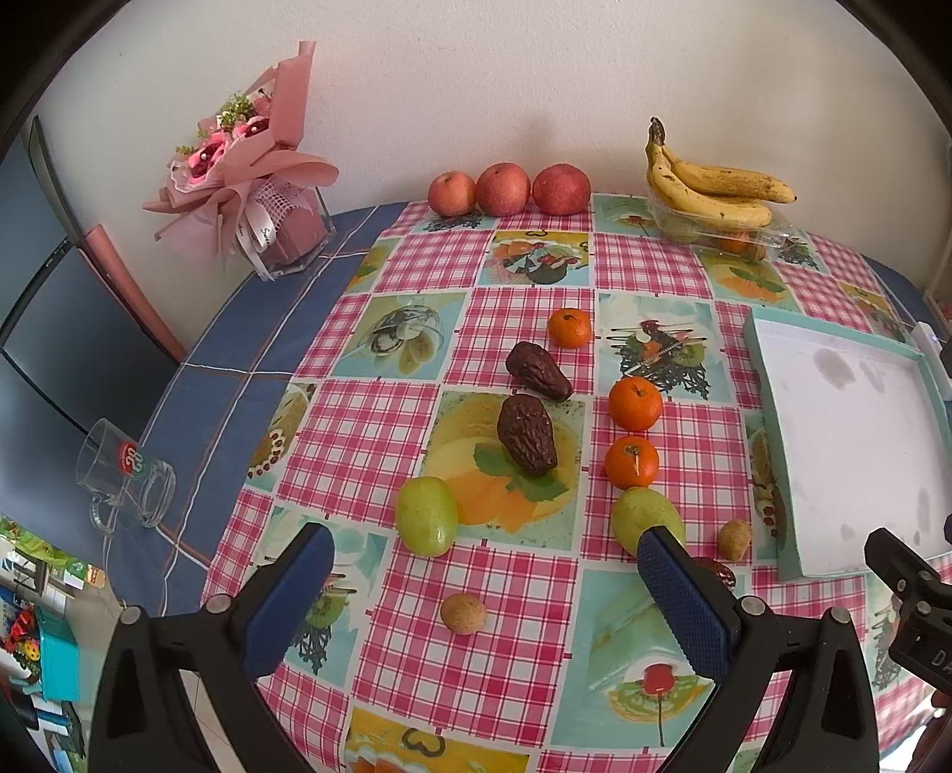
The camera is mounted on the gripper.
true width of the round green fruit located at (428, 519) ... 37 millimetres
closer to viewer the pink bouquet vs the round green fruit located at (428, 519) ... The round green fruit
